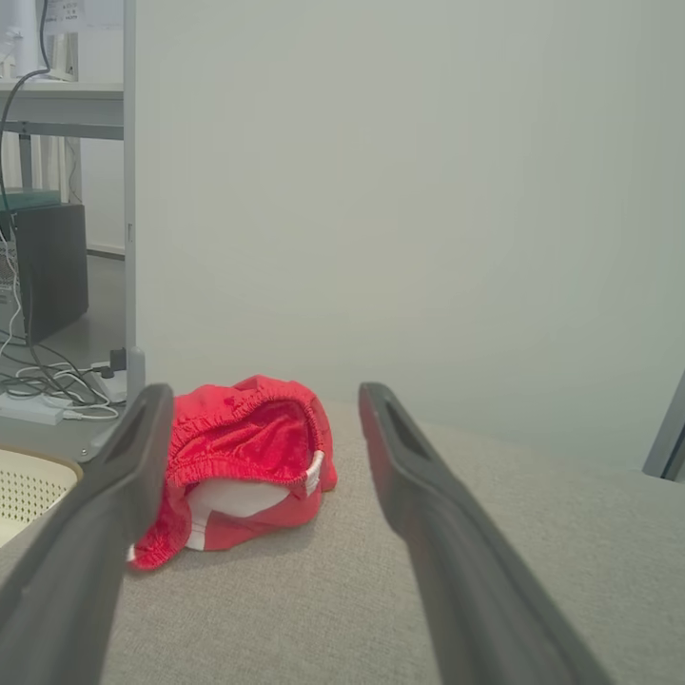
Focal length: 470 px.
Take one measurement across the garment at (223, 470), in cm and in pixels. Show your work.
True size ≈ 11.4 cm
Opposite edges: (200, 387), (243, 541)
Size in the image = √((243 - 200)² + (541 - 387)²) = 160 px
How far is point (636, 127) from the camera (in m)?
0.59
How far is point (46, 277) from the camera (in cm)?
161.4
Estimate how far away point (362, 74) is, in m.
0.69
